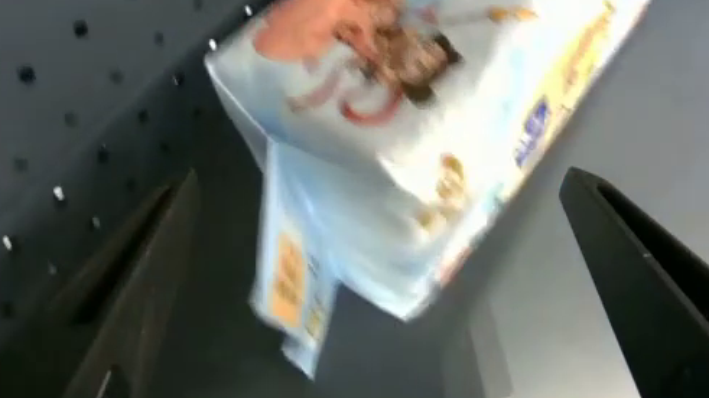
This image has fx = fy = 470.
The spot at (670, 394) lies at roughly 3 in from the camera.
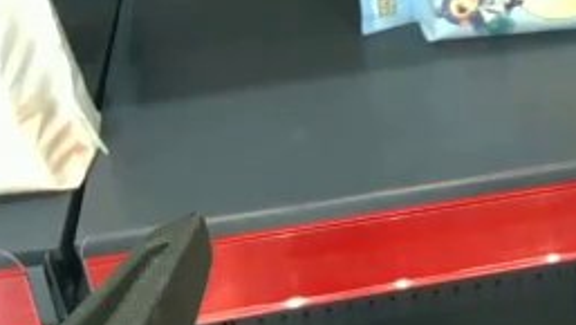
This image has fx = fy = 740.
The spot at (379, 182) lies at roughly 14 in from the camera.
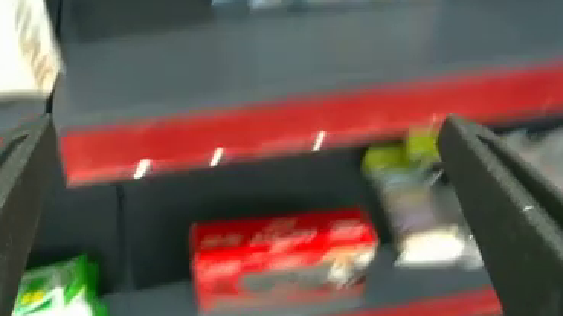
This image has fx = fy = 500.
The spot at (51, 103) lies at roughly 16 in from the camera.
